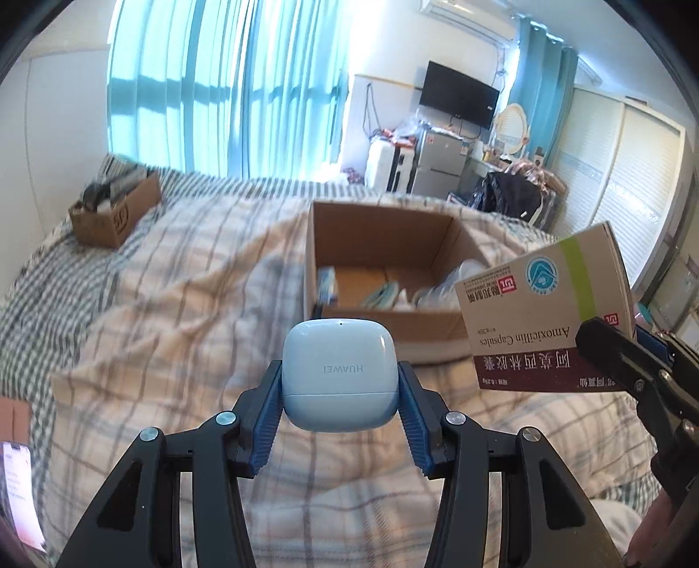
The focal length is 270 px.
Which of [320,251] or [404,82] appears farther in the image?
[404,82]

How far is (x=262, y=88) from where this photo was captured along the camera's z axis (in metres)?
1.651

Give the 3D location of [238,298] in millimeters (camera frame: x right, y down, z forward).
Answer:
(-129, -1, 330)

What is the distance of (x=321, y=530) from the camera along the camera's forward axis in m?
0.146

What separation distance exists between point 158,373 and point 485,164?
2416 millimetres

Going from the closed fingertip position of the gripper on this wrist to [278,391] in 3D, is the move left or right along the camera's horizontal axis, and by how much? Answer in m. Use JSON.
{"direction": "left", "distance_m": 0.023}

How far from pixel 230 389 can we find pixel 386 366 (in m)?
0.212

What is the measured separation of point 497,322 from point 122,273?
450 millimetres

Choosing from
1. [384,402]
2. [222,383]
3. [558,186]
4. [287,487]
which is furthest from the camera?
[558,186]

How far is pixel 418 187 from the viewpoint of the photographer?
1.895 m

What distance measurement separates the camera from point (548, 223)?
2046 millimetres

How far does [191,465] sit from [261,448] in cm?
2.4

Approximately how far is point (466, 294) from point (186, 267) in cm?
35.7

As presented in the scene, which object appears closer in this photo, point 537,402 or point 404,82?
point 537,402

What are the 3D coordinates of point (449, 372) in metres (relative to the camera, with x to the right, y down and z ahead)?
(0.133, 0.087, 0.295)

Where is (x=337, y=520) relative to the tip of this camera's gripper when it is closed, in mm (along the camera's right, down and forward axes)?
(-1, 135, 24)

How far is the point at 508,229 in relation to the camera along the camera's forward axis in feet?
2.009

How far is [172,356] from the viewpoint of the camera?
24.7 cm

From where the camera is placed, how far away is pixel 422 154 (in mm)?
1725

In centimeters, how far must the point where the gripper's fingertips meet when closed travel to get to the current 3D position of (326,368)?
3.2

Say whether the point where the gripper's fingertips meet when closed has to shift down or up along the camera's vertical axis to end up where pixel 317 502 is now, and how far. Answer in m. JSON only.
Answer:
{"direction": "down", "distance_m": 0.135}

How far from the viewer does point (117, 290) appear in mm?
291

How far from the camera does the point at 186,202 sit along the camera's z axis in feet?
1.607

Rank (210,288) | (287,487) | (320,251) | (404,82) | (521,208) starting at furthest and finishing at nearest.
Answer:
1. (404,82)
2. (521,208)
3. (320,251)
4. (210,288)
5. (287,487)

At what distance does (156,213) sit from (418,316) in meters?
0.578

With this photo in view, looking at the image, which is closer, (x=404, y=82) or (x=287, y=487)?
(x=287, y=487)

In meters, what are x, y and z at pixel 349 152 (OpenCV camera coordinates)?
(0.092, -1.262, 2.069)
